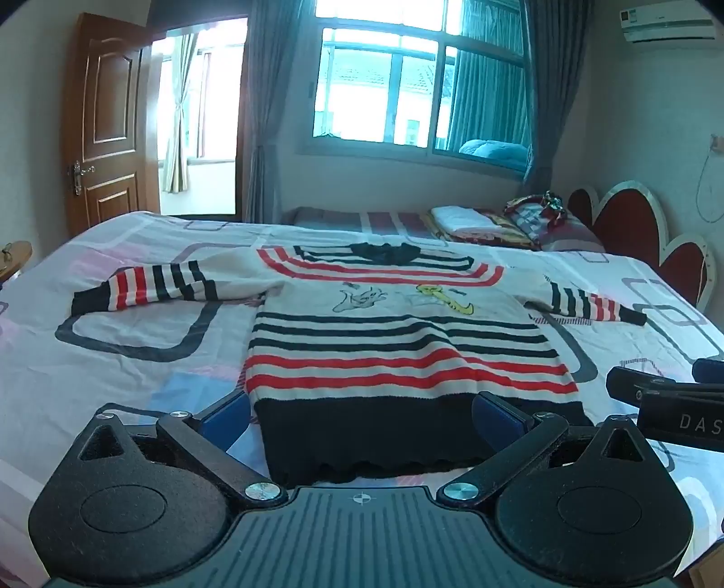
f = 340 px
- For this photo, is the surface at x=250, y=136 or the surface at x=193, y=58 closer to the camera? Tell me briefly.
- That would be the surface at x=250, y=136.
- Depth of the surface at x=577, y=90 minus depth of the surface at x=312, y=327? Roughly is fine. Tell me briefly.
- 120 centimeters.
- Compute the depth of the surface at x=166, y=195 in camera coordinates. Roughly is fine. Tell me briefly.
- 311 centimeters, roughly.
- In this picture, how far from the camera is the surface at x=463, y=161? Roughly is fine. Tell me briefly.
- 210 centimeters or so.
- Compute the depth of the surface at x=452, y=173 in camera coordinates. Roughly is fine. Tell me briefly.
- Roughly 213 centimeters.
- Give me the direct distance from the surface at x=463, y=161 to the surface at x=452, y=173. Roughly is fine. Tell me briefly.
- Best guess: 12 centimeters.
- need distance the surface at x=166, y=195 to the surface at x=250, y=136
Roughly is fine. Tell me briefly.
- The distance is about 206 centimeters.
